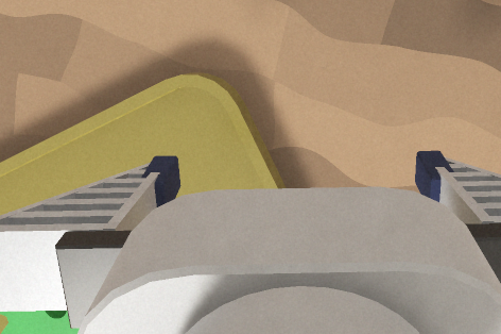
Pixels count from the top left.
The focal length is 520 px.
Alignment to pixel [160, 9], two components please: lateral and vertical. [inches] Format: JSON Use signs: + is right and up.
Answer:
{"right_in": -2.1, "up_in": 1.5}
